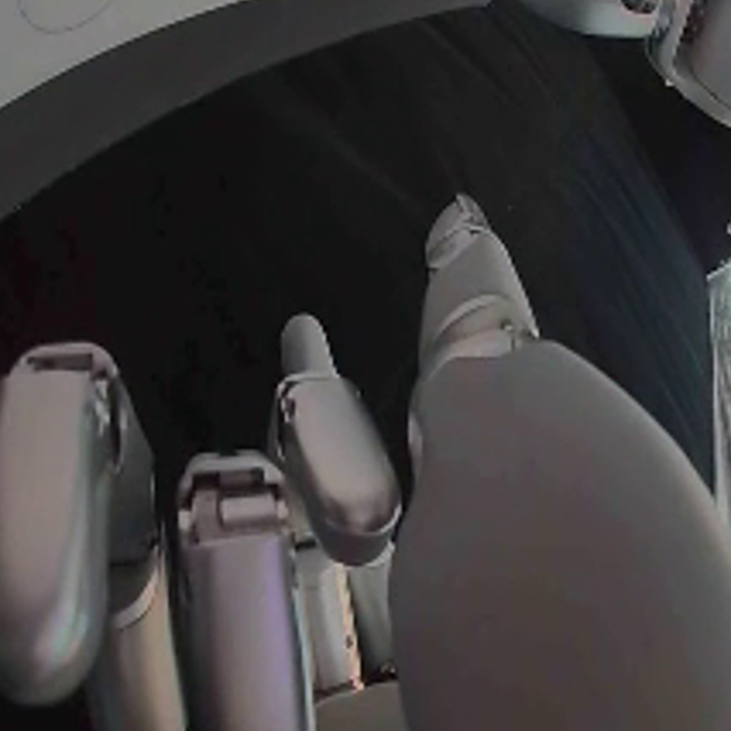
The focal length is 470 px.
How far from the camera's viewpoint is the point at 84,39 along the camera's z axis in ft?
0.626

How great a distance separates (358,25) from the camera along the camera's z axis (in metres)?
0.455

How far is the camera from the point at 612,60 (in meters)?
2.189

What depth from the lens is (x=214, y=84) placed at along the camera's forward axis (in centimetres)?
34.3

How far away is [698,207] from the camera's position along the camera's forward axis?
7.428 feet

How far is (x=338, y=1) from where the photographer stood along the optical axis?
38.5 cm

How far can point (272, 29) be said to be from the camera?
0.345m

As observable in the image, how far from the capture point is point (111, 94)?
0.252 meters
